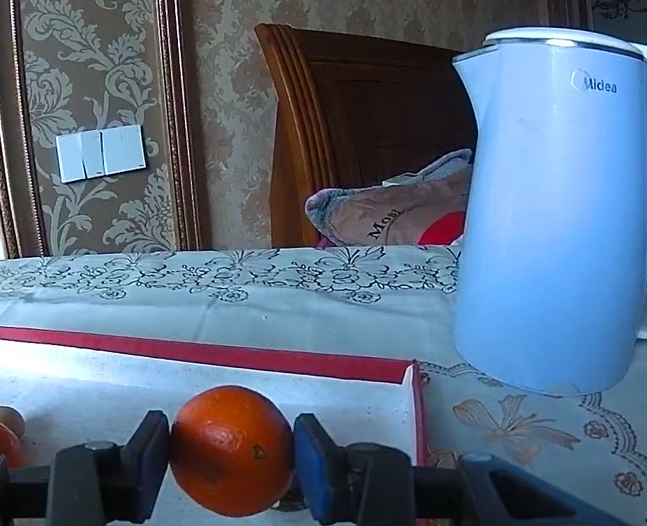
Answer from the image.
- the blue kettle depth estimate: 30.2 cm
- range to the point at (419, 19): 160.4 cm
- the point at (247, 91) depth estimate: 118.0 cm
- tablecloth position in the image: (595, 448)
